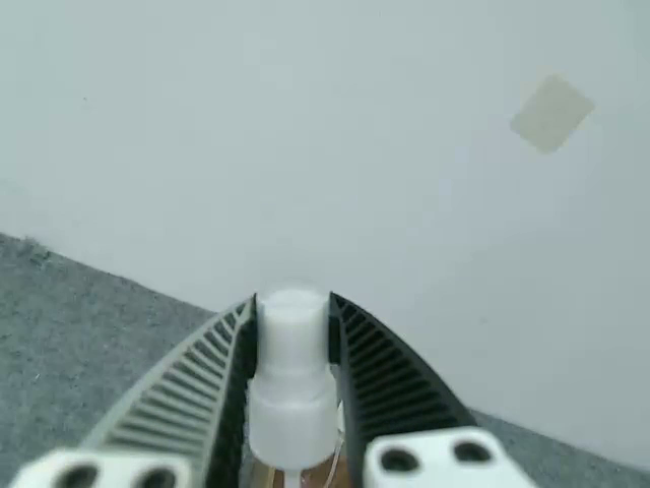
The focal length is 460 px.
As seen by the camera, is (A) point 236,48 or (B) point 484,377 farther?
(B) point 484,377

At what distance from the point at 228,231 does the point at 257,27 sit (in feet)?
0.782

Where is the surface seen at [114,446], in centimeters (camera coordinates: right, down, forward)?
(-3.6, 3.4, 7.9)

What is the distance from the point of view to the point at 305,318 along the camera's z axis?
123 mm

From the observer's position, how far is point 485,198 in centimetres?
51.9

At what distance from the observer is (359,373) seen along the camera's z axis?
98 millimetres

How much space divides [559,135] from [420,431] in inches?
19.22

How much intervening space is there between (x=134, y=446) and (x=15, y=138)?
61.2cm

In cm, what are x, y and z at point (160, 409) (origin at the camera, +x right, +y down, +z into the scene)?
(-3.1, 3.1, 8.7)

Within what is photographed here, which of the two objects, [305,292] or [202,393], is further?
[305,292]

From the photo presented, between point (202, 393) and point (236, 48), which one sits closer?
point (202, 393)

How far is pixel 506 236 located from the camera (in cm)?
53.5

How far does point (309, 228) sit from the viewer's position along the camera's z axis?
57.0 centimetres

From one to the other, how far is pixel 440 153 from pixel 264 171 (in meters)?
0.201

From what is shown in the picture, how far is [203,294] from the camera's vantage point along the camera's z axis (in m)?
0.629

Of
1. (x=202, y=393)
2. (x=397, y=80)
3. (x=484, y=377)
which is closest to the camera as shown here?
(x=202, y=393)

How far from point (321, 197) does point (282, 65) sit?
15.2 cm

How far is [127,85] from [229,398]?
50.7 centimetres

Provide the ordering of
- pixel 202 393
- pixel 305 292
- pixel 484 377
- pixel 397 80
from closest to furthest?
1. pixel 202 393
2. pixel 305 292
3. pixel 397 80
4. pixel 484 377

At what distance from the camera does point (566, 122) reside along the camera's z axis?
0.478 metres

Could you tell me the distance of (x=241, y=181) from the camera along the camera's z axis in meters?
0.549

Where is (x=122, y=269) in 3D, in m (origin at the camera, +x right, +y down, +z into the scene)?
(-0.274, 0.029, 0.622)

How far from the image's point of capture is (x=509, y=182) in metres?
0.509
